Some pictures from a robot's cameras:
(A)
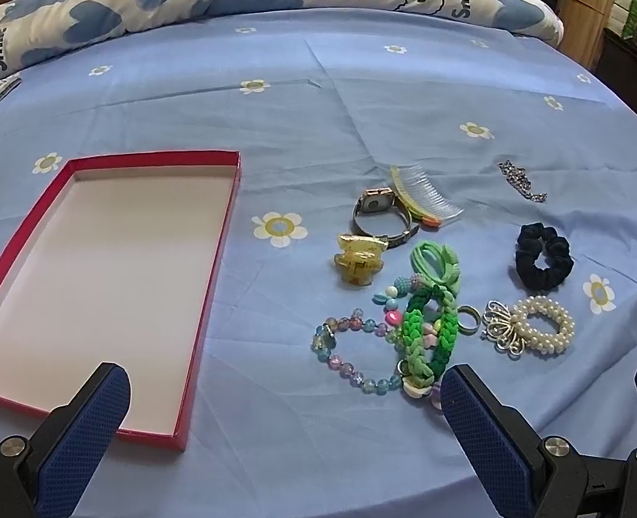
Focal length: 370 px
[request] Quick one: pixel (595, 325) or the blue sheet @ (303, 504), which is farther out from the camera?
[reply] pixel (595, 325)
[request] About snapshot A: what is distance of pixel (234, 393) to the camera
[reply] roughly 22.5 centimeters
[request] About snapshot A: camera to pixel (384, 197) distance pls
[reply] roughly 35.2 centimeters
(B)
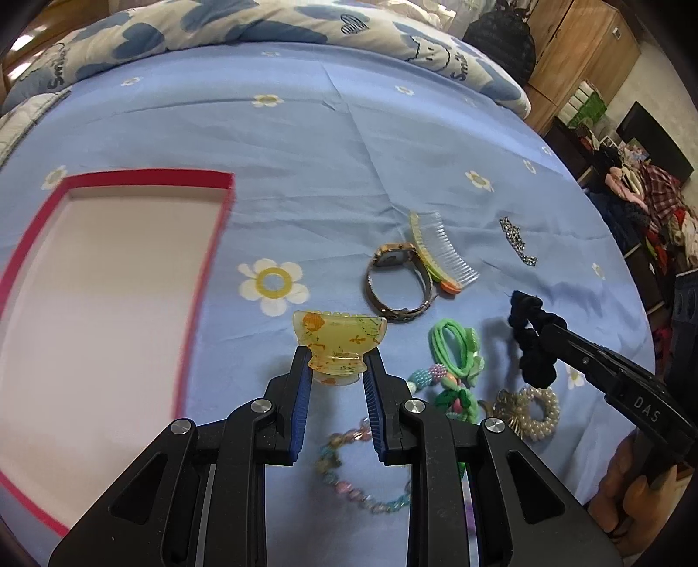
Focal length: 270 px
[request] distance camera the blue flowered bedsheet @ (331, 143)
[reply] roughly 28.4 centimeters
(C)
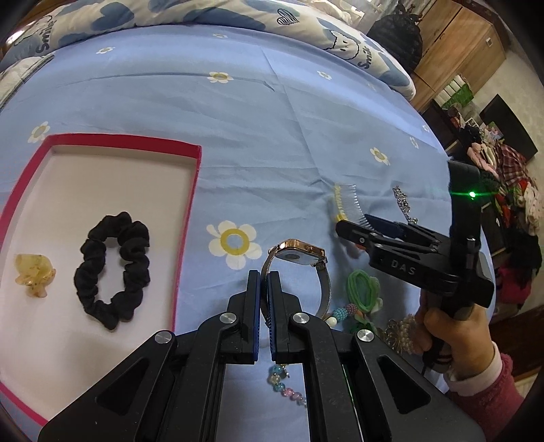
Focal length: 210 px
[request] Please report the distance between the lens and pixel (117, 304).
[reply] roughly 11.3 centimeters
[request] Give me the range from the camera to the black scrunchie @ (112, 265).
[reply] roughly 13.6 centimeters
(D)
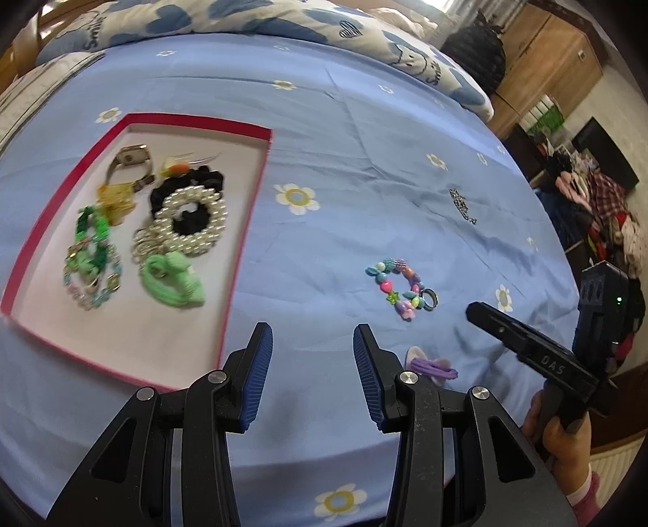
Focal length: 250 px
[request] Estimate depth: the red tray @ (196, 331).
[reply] roughly 16.3 centimeters
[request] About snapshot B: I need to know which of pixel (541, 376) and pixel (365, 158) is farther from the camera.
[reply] pixel (365, 158)
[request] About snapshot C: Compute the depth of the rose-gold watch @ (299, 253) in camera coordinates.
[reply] roughly 13.5 centimeters
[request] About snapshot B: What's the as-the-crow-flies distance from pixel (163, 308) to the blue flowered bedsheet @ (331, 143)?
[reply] roughly 25.1 centimeters
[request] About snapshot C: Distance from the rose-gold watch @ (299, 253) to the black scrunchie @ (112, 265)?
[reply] roughly 14.7 centimeters
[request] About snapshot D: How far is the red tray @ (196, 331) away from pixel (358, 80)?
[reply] roughly 67.1 centimeters
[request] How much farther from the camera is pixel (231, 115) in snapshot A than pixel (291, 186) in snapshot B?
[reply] 22.3 centimeters
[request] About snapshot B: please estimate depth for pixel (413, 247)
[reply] roughly 21.6 centimeters
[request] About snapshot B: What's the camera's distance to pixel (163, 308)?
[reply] roughly 15.2 centimeters
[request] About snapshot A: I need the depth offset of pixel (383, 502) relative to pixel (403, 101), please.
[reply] roughly -33.0 centimeters
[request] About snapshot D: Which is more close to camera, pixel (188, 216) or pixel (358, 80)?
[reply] pixel (188, 216)
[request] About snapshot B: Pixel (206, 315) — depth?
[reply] roughly 15.9 centimeters
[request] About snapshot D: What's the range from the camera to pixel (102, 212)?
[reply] roughly 16.3 centimeters
